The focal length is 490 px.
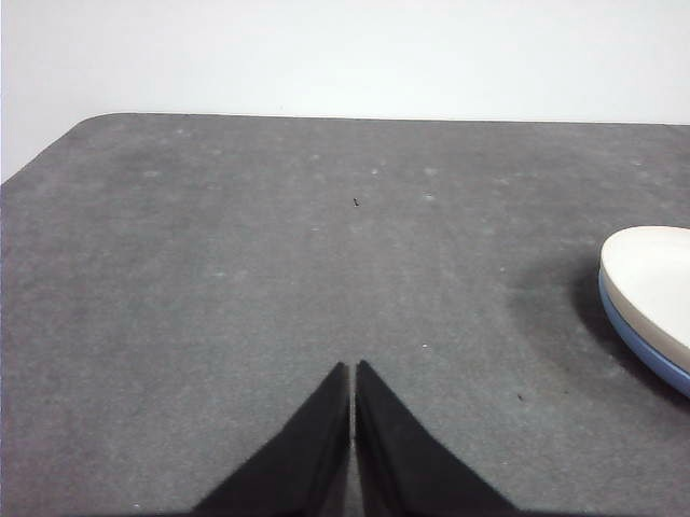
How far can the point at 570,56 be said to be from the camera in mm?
688

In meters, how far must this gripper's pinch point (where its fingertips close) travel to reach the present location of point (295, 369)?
0.171

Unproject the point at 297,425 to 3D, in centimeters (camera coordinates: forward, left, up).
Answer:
(9.0, 1.0, -3.1)

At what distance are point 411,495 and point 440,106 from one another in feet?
2.286

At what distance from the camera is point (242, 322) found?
0.321 m

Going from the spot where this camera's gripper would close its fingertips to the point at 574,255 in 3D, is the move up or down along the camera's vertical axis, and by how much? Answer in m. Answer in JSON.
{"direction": "up", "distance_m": 0.033}

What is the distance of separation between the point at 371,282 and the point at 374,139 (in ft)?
1.053

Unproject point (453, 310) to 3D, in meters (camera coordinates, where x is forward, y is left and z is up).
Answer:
(0.341, -0.070, -0.036)

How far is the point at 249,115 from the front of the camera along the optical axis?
2.266 feet

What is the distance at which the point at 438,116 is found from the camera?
2.348ft

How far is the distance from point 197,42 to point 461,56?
0.351 m

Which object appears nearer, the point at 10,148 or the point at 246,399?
the point at 246,399

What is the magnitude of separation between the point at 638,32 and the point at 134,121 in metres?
0.697

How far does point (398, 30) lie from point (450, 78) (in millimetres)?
98

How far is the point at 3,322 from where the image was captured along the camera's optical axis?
31.0 centimetres

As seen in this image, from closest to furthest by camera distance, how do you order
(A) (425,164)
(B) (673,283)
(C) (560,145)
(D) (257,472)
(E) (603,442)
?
(D) (257,472) → (E) (603,442) → (B) (673,283) → (A) (425,164) → (C) (560,145)

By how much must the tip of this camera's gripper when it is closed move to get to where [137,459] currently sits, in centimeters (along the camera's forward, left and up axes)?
(11.2, 10.4, -6.6)

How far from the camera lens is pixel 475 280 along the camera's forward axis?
0.374 metres

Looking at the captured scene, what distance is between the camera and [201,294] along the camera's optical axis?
0.343 m

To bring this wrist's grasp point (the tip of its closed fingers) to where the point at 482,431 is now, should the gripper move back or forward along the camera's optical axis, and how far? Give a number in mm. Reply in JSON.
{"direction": "forward", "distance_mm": 134}

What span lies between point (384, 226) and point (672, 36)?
1.841ft

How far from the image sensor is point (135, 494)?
0.720 feet

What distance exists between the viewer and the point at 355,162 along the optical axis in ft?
1.859

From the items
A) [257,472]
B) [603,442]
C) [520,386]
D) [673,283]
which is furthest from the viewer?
[673,283]

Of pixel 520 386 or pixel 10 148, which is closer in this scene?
pixel 520 386

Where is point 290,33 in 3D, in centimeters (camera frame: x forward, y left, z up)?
(64.0, 8.1, 29.4)
